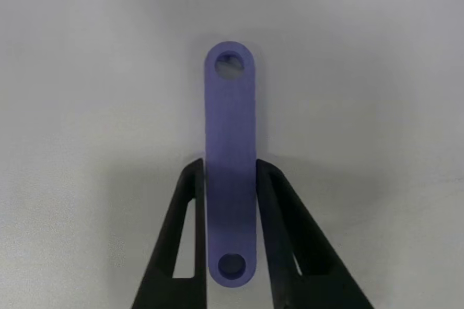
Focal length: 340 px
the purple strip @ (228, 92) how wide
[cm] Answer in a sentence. The purple strip @ (228, 92) is roughly 1.7 cm across.
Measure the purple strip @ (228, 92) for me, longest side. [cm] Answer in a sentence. Taking its longest dimension, the purple strip @ (228, 92) measures about 8.4 cm.
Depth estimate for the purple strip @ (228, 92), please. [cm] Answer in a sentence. From the lens, the purple strip @ (228, 92) is about 11.4 cm away.
